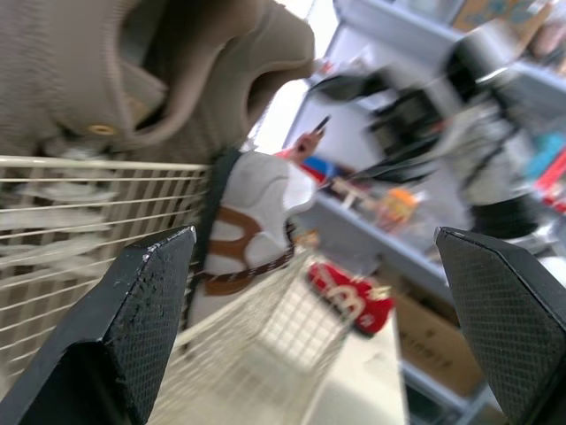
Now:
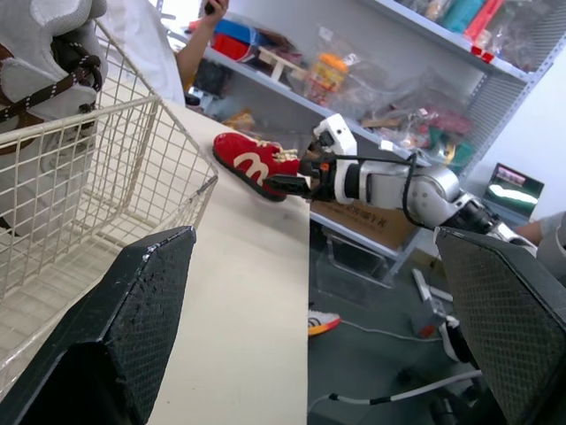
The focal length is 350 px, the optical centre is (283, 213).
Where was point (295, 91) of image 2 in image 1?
[363, 220]
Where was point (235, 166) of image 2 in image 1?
[329, 296]
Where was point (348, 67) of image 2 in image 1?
[417, 203]
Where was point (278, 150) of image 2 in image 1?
[369, 288]
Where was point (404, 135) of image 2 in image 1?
hidden
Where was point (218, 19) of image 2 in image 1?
[306, 157]
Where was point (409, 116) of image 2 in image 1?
hidden
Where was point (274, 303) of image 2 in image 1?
out of view
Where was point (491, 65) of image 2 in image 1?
[565, 215]
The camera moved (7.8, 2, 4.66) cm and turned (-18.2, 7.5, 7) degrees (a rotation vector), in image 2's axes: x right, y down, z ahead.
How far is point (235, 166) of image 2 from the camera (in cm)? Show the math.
Same point in image 1: (329, 296)
Lens distortion: small
Corrected for the turn = (329, 296) rotated by (18.2, -7.5, -7) degrees = (285, 180)
Parallax in x = 285 - 235 = 50 px
Pixels from centre = 285 - 283 = 2 px
Depth = (focal length * move right - pixels from centre * move ahead) / parallax = (350 * 7.8 - 2 * 4.66) / 50 = (2730 - 9.32) / 50 = 2720.68 / 50 = 54.4 cm
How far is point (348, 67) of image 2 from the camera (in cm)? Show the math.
Same point in image 1: (417, 203)
Lens distortion: small
Corrected for the turn = (417, 203) rotated by (18.2, -7.5, -7) degrees = (364, 75)
Parallax in x = 364 - 348 = 16 px
Pixels from centre = 364 - 283 = 81 px
Depth = (focal length * move right - pixels from centre * move ahead) / parallax = (350 * 7.8 - 81 * 4.66) / 16 = (2730 - 377.46) / 16 = 2352.54 / 16 = 147.0 cm
